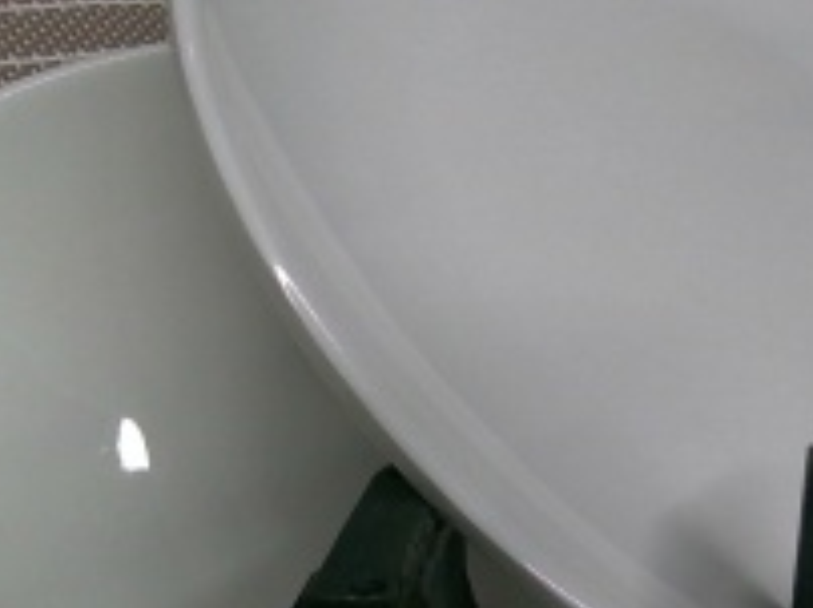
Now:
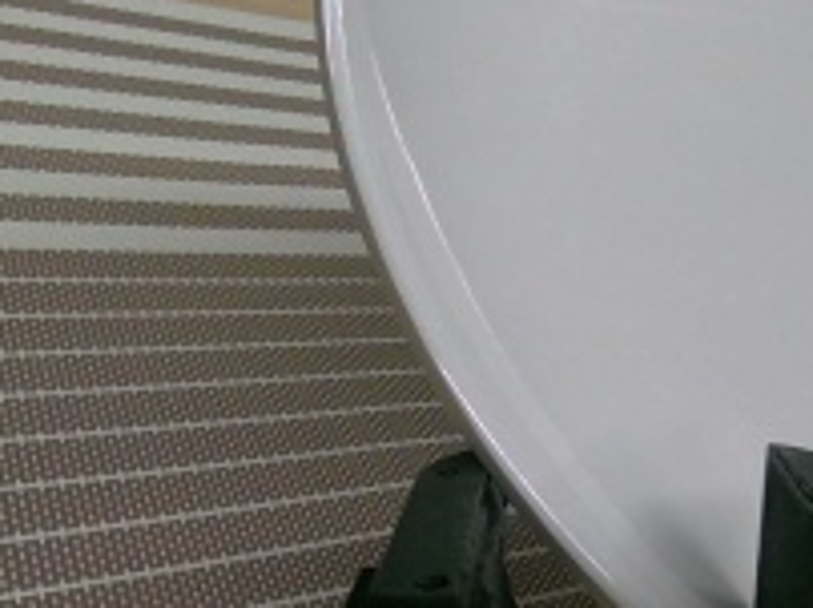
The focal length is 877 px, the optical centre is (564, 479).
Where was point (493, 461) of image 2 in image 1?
moved
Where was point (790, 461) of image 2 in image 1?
on the gripper
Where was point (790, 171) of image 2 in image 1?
out of view
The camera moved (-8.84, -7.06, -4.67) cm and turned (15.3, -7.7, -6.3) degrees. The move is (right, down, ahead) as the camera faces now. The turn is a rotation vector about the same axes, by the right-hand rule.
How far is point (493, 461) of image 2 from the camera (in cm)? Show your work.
In image 1: it moved, so can't triangulate
Estimated depth: about 8.8 cm
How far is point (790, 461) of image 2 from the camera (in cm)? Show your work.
In image 1: it moves with the camera, so can't triangulate
Estimated depth: about 9.2 cm
